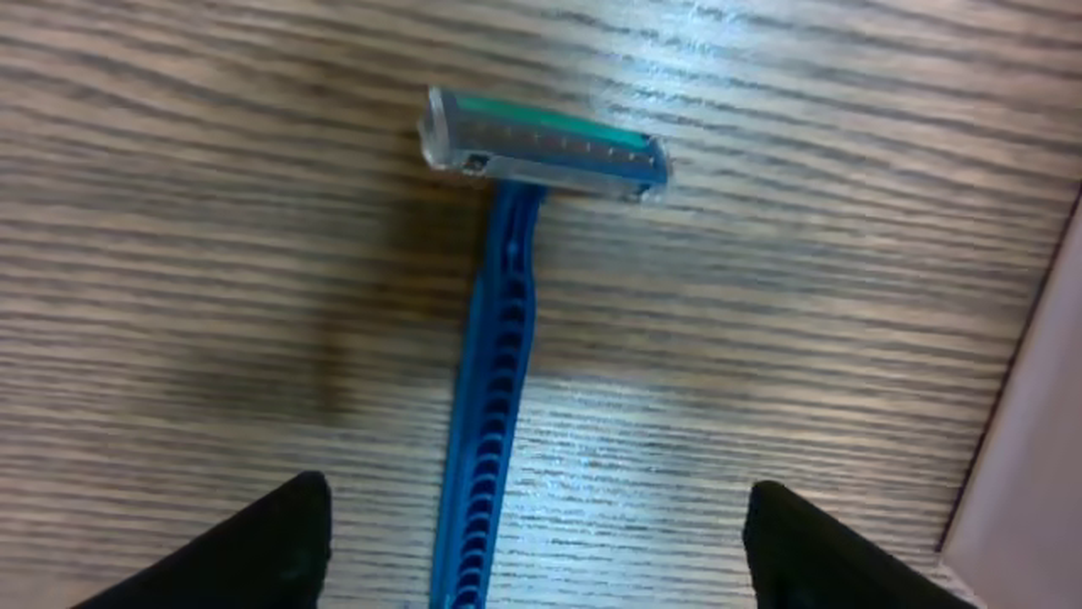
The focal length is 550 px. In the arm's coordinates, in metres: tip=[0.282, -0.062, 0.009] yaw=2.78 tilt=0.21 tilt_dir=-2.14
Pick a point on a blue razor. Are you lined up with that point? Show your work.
Blue razor: at (494, 389)
Spot straight below the gripper: (534, 445)
Gap right in the picture ≈ -0.008 m
Gap up in the picture ≈ 0.015 m
Picture right, in the arm's axes = (cos(yaw), sin(yaw)) = (cos(2.78), sin(2.78)) = (-0.935, 0.354)
Picture up, in the arm's axes = (-sin(yaw), cos(yaw)) = (-0.354, -0.935)
Move = gap right · picture right + gap up · picture up = -0.008 · (-0.935, 0.354) + 0.015 · (-0.354, -0.935) = (0.002, -0.017) m
Target = tip + move = (0.282, -0.062) + (0.002, -0.017) = (0.284, -0.079) m
Length of the move = √(0.002² + (-0.017)²) = 0.017 m
Lined up (within 0.02 m)? 0.017 < 0.02, so yes
